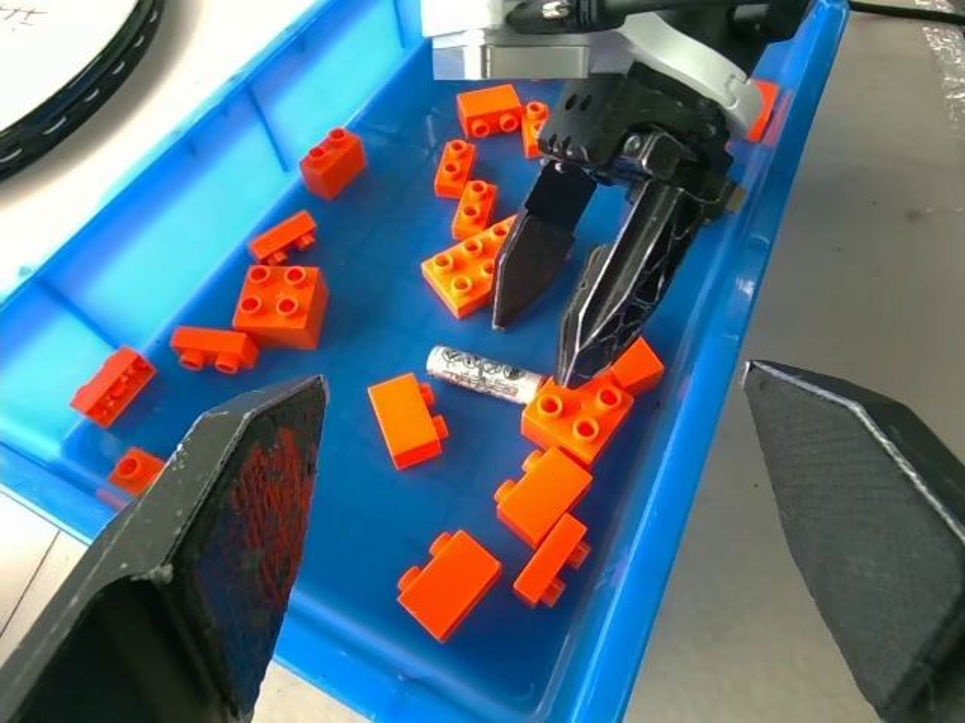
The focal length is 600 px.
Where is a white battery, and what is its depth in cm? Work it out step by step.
Pixel: (490, 377)
Edges: (427, 358), (535, 391)
Apparent size = √((535 − 427)² + (391 − 358)²) = 113 px
Actual size ≈ 4.4 cm
Distance from the camera = focal length × actual size ÷ apparent size = 600 × 4.4 ÷ 113 = 23.4 cm
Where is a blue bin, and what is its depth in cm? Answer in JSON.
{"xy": [159, 262], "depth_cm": 23.9}
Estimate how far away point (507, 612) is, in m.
0.19
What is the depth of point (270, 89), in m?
0.26
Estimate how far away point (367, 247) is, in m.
0.27
